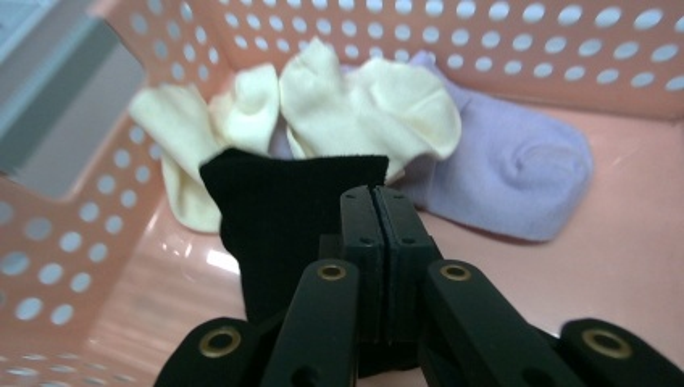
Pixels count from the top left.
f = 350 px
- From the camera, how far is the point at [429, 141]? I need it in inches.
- From the lens, the point at [429, 141] is about 6.2 inches away.
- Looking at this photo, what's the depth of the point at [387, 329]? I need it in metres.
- From where the picture was taken, the point at [387, 329] is about 0.082 metres away.
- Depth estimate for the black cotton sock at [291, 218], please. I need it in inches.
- The camera sees the black cotton sock at [291, 218] at a depth of 6.4 inches.
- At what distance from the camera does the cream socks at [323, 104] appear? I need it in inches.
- In this image, the depth of the cream socks at [323, 104] is roughly 6.6 inches.
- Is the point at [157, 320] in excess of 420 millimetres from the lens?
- No.
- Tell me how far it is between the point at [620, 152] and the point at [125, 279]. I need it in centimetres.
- The Euclidean distance from the point at [620, 152] to the point at [125, 279] measures 26.3 centimetres.
